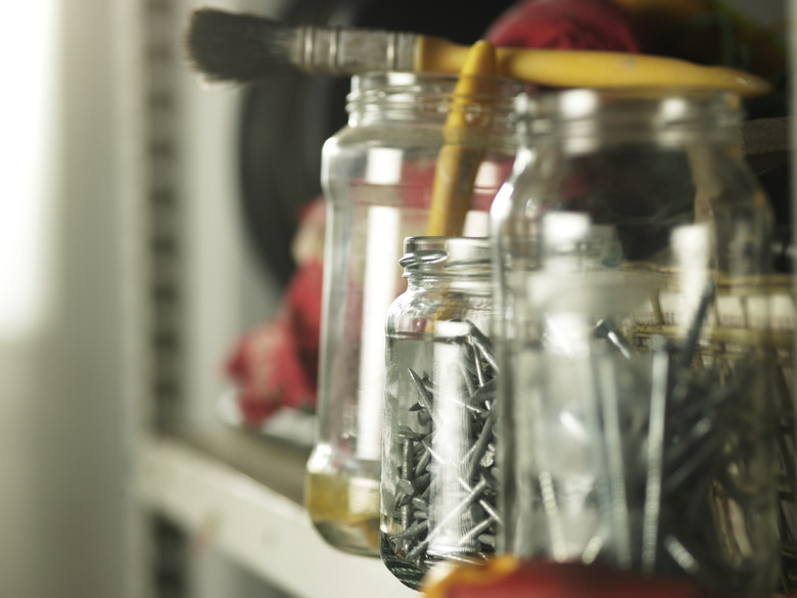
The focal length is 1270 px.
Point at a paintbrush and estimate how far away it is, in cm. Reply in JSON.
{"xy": [426, 53], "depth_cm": 46.4}
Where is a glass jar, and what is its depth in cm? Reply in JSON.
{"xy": [638, 339], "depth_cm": 35.7}
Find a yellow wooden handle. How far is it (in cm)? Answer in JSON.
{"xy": [590, 67], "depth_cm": 43.2}
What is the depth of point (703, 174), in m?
0.35
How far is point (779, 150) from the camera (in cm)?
42.9
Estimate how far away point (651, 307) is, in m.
0.36
